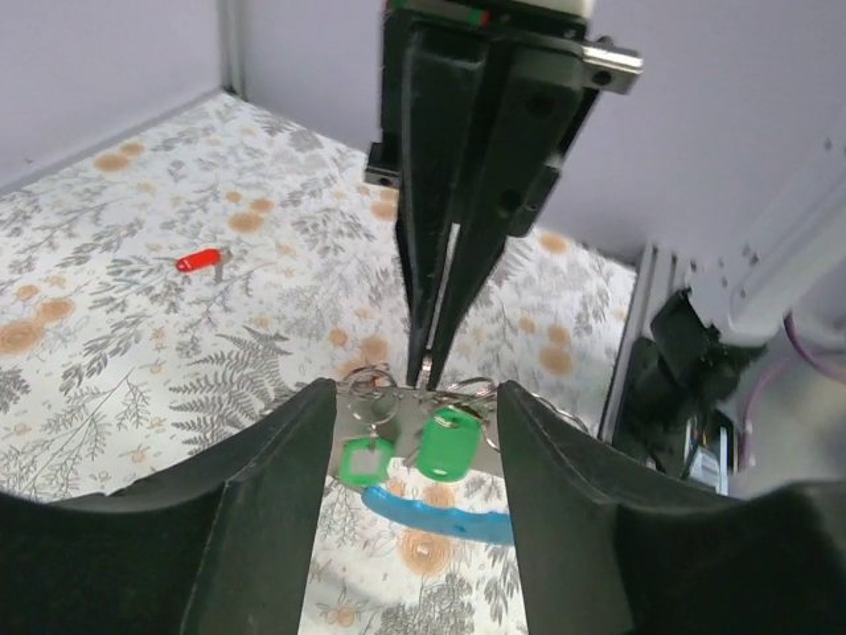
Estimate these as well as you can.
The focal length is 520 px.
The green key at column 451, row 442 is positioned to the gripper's right.
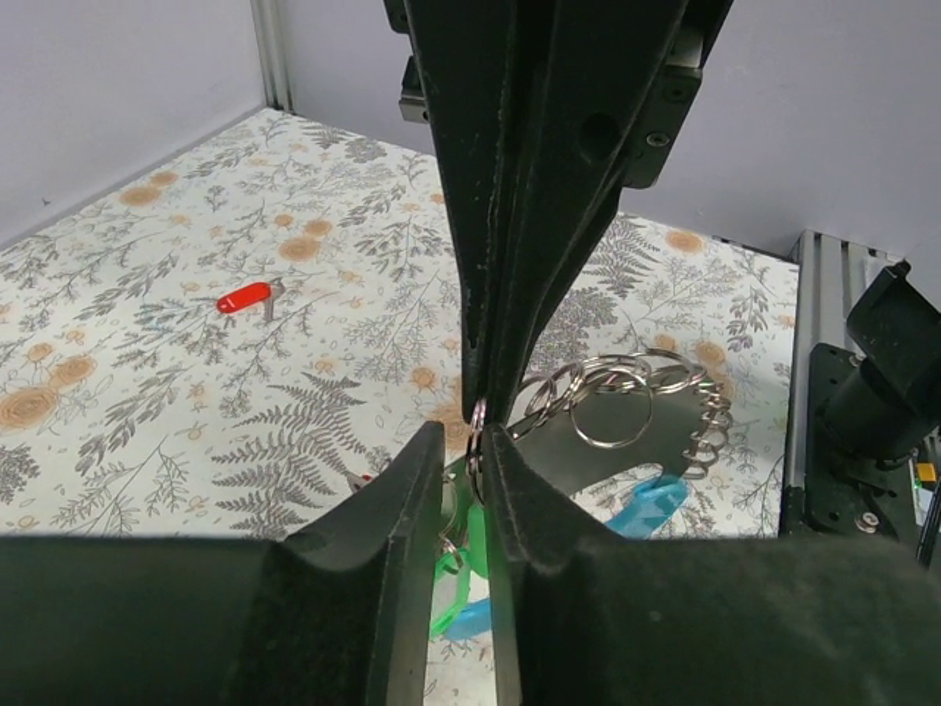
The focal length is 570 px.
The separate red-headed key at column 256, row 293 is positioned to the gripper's left.
